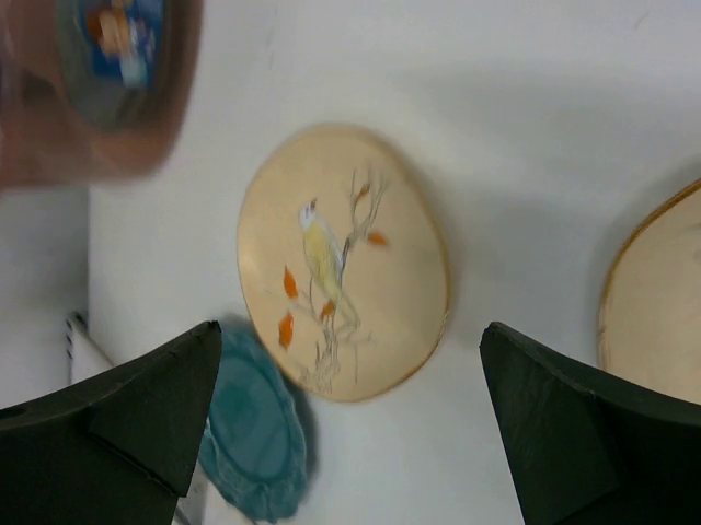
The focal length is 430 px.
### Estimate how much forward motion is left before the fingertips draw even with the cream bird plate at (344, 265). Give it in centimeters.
13.4 cm

